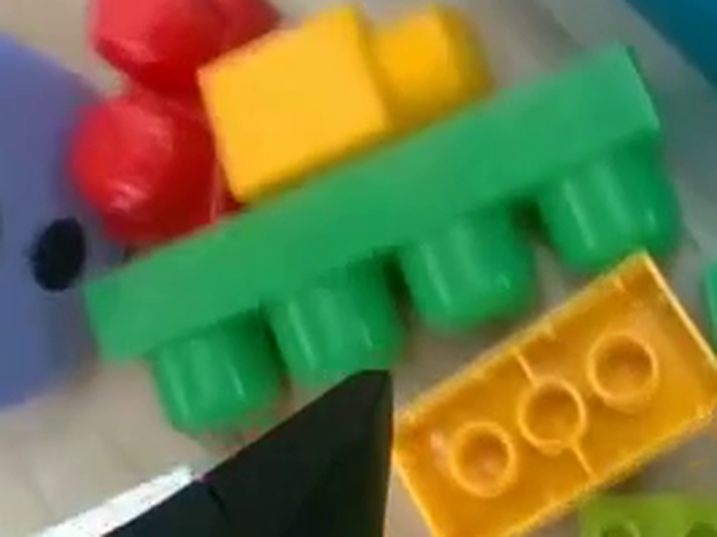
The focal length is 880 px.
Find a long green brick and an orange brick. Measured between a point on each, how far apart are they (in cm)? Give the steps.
Long green brick: at (572, 117), depth ≈ 16.6 cm
Orange brick: at (591, 392), depth ≈ 16.9 cm
Difference in the image plane ≈ 5.3 cm
Depth difference = 16.9 - 16.6 = 0.3 cm
Straight-line distance = √(difference in the image plane² + depth difference²) = √(5.3² + 0.3²) = 5.3 cm
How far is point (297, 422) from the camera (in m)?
0.089
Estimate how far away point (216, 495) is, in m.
0.072
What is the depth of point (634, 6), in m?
0.198
